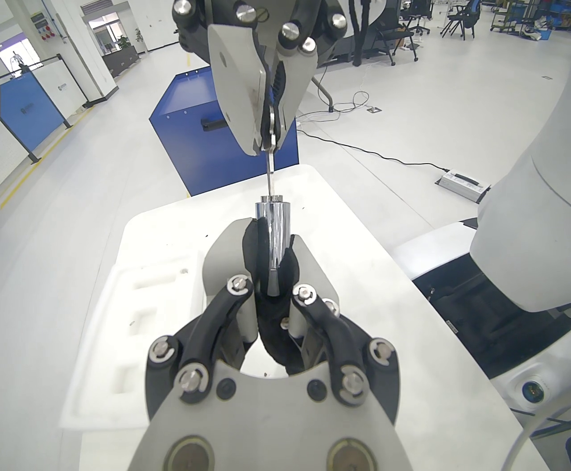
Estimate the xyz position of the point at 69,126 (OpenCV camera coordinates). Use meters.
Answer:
(-3.888, -2.157, 3.766)

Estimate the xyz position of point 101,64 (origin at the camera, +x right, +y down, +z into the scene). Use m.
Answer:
(-4.022, -4.087, 4.549)

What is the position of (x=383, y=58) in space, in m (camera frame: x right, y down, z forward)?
(1.811, -2.980, 3.322)

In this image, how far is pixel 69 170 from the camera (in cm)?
244.5

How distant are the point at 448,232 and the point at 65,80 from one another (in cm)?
661.8

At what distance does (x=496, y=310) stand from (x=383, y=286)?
46.8 cm

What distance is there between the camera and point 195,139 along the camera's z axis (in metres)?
0.62

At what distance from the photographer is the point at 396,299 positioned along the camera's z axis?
0.36 metres

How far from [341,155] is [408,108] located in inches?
44.36

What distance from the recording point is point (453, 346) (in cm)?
30.0

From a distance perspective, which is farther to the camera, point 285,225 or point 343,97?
point 343,97

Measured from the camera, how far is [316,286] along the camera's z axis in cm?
9.2

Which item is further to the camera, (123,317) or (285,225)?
(123,317)

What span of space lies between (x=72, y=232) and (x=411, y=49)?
5175 mm

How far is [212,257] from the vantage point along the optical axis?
0.10 m

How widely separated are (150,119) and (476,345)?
108.8 cm

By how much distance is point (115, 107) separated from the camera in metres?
3.94

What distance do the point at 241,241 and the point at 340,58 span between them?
15.342 feet

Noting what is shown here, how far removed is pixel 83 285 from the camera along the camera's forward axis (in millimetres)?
1280

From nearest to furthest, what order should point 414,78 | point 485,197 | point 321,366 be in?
1. point 321,366
2. point 485,197
3. point 414,78

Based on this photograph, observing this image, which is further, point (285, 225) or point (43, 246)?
point (43, 246)

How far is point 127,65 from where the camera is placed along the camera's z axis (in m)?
5.53

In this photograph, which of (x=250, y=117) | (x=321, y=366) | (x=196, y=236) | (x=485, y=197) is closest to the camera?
(x=321, y=366)
